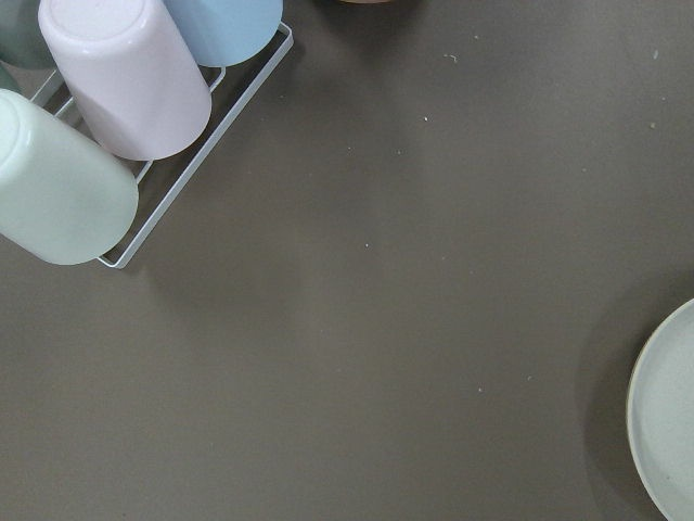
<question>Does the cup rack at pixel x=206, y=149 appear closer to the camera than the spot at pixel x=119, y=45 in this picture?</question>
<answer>no</answer>
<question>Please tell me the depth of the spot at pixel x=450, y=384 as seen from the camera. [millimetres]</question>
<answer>368 mm</answer>
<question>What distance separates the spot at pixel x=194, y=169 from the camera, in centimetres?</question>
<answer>37.5 cm</answer>
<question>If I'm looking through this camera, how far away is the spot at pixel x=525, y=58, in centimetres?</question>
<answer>38.5 cm</answer>
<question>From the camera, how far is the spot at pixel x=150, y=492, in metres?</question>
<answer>0.360 m</answer>
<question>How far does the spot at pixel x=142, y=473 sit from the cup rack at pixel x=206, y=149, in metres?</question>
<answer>0.239 m</answer>
